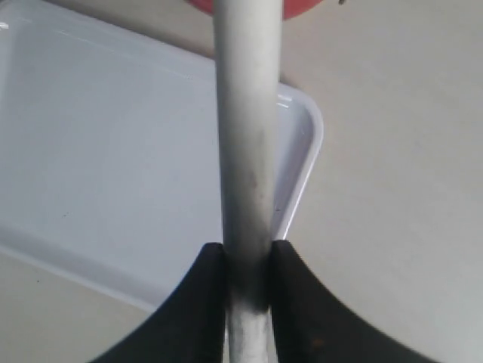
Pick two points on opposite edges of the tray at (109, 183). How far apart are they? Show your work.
True size ~ 20.9 cm
Opposite edges: (110, 25), (110, 294)
Apparent size = 294 - 25 = 269 px
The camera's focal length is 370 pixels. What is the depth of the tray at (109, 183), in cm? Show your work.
Distance from the camera = focal length * true size / apparent size = 370 * 20.9 / 269 = 28.7 cm
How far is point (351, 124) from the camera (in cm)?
26.6
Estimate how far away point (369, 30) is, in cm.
25.8
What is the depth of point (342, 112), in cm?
26.6
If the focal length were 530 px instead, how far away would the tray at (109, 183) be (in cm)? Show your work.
Distance from the camera = focal length * true size / apparent size = 530 * 20.9 / 269 = 41.2 cm
